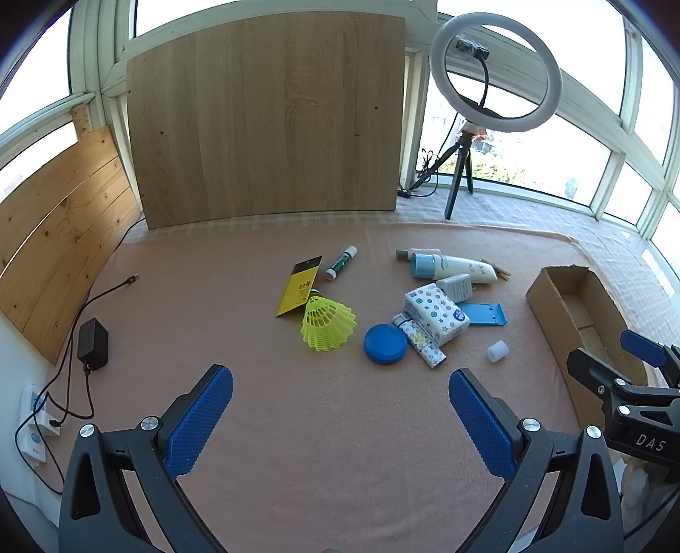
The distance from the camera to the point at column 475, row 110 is 38 centimetres.
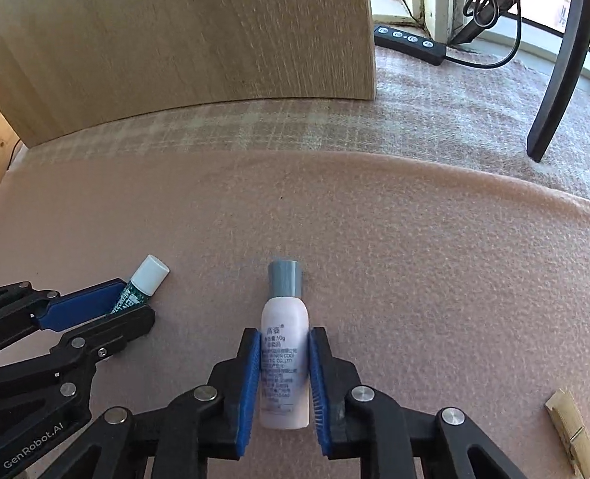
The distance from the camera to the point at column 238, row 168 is 18 centimetres.
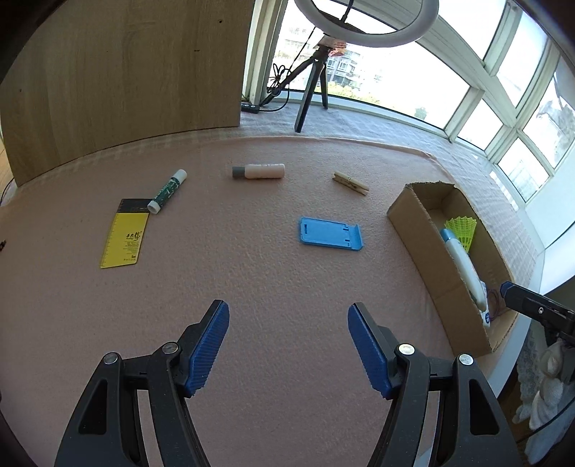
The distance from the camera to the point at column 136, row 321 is 17 centimetres.
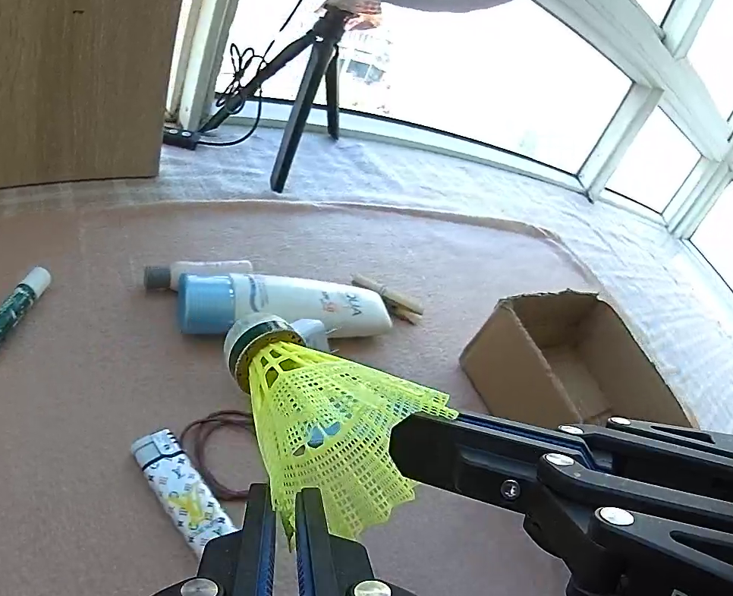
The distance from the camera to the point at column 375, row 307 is 32 centimetres.
